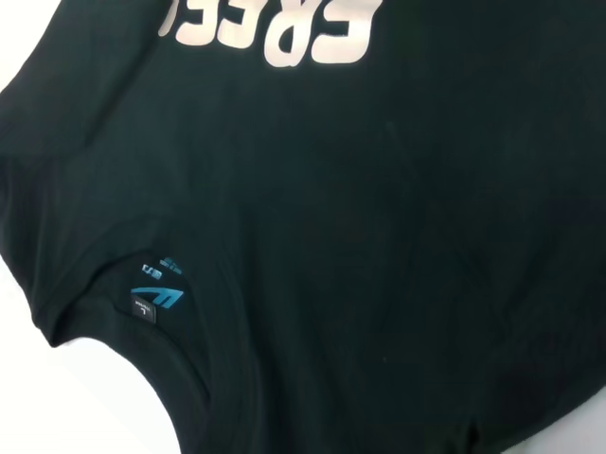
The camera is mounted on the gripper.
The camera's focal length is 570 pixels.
Seen from the camera, pixel [337, 49] lies at a depth of 28.6 cm.
Measured from the camera, pixel [203, 372] is 29.0 cm away.
Pixel [126, 98] lies at a distance from pixel [98, 95] of about 3.4 cm.
The actual distance between pixel [230, 262] and pixel [337, 49] is close to 12.0 cm.
Looking through the camera, pixel [531, 172] is about 21.6 cm away.
The vector from pixel [160, 143] to pixel [531, 172] has a length of 22.9 cm.
Between pixel [160, 143] and pixel [230, 262], the one more in the foreground is pixel [230, 262].
